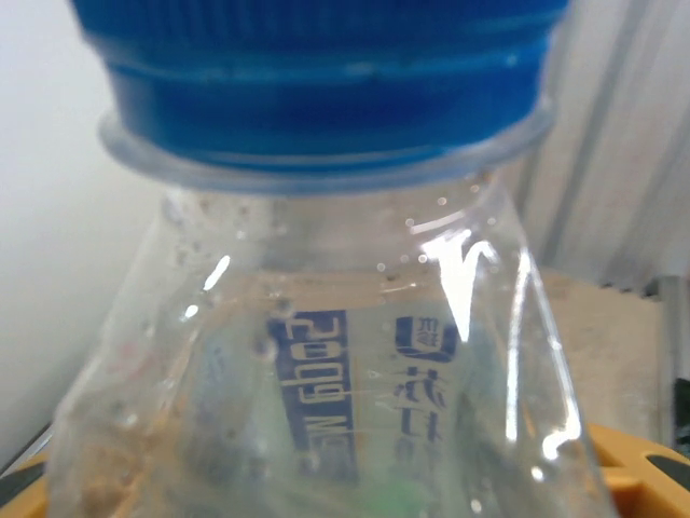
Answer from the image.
Question: Quick check: how far is the surface at (551,237) from the surface at (66,480)? Reply in plain English.
Answer: 0.828 m

Question: distance camera the surface at (551,237)
Reply in plain English.
Answer: Somewhere near 0.767 m.

Question: distance from camera to the surface at (66,480)? Reply in plain English.
Answer: Roughly 0.061 m.

Question: For this image, determine the depth of the surface at (563,188). Reply in plain English.
Answer: Roughly 0.698 m from the viewpoint.

